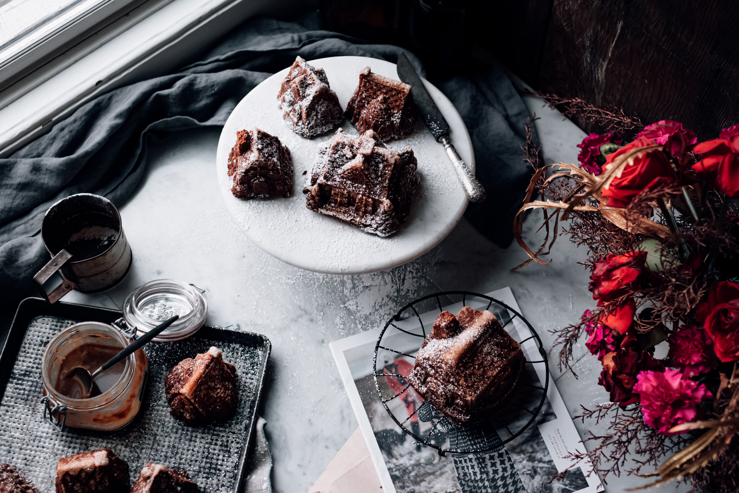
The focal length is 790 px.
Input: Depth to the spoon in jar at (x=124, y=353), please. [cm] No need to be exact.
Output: 86
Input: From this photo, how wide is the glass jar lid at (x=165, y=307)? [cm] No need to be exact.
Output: 10
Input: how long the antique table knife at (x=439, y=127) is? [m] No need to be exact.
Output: 0.21
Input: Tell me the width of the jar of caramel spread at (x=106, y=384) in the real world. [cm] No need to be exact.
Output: 12
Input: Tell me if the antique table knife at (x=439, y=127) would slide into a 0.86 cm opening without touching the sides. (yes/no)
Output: No.
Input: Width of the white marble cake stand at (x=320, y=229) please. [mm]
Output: 299
